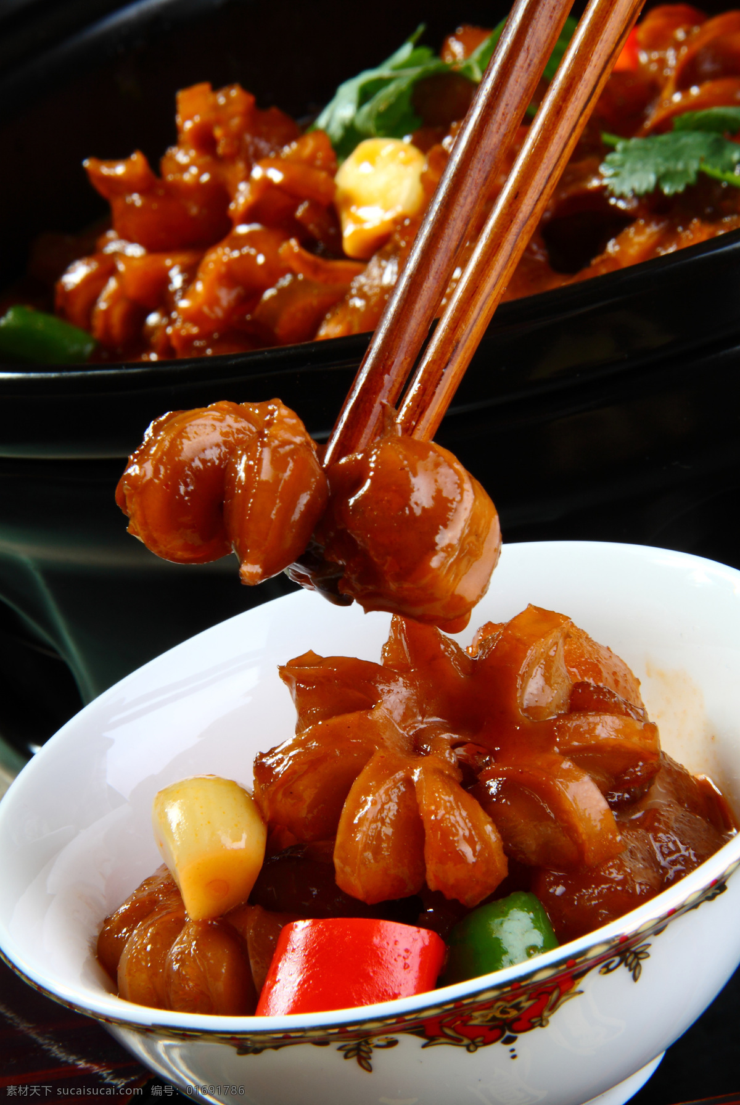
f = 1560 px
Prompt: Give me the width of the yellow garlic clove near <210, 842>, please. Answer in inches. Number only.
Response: 0.7

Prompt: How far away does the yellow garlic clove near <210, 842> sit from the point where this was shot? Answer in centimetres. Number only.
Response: 24.0

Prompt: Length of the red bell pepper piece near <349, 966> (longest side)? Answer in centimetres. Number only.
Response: 2.6

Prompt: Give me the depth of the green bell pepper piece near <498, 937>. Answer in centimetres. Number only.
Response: 22.1

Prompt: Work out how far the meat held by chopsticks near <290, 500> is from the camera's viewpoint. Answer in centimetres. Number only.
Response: 21.6

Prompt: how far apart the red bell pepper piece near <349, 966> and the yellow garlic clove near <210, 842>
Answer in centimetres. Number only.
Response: 3.3

